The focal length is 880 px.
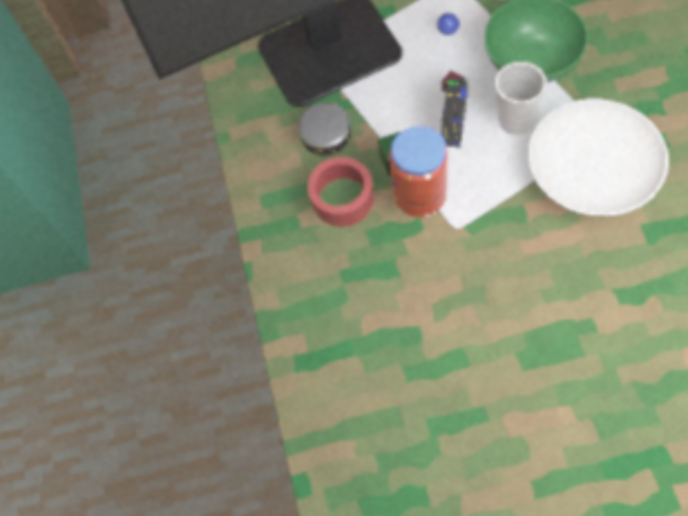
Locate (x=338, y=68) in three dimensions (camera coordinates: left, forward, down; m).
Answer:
(0.010, 1.487, -0.326)

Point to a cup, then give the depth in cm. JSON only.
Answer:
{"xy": [519, 88], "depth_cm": 138.4}

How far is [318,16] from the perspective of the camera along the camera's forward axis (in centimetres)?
143.5

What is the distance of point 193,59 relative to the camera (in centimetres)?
136.9

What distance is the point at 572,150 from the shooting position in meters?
1.386

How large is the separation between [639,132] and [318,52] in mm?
544

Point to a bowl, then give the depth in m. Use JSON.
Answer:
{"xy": [597, 157], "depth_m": 1.378}

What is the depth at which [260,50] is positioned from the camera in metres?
1.518

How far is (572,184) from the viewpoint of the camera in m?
1.363

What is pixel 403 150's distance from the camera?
125.4 centimetres

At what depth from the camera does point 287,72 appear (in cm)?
149.3

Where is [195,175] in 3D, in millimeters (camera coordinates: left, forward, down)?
(431, 2523, -242)

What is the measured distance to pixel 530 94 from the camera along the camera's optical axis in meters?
1.384

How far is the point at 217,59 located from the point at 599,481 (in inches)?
36.30
